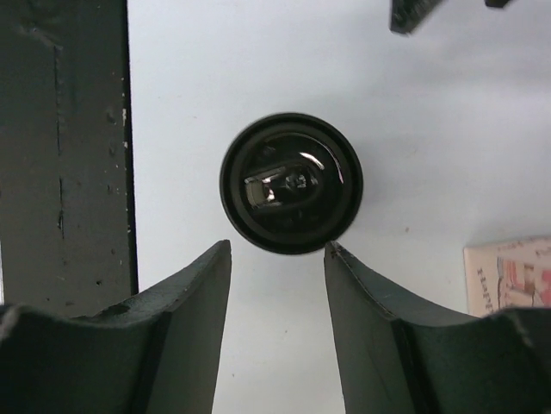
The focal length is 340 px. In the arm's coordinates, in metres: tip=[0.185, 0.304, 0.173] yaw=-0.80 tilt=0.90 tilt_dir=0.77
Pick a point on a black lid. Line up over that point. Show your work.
Black lid: pixel (291, 180)
Where the gripper would land: (277, 238)
Error right in the picture ≈ 0.008 m
Error up in the picture ≈ 0.034 m
Picture right, in the arm's axes = (cos(yaw), sin(yaw)) = (cos(-0.80), sin(-0.80)) = (0.697, -0.717)
Picture up, in the arm's axes = (-sin(yaw), cos(yaw)) = (0.717, 0.697)
Move = error right × picture right + error up × picture up = 0.008 × (0.697, -0.717) + 0.034 × (0.717, 0.697) = (0.030, 0.018) m
Target = tip + move = (0.185, 0.304) + (0.030, 0.018) = (0.215, 0.322) m
Distance to move = √(0.030² + 0.018²) = 0.035 m
Lined up before the move (within 0.02 m)? 0.035 ≥ 0.02, so no
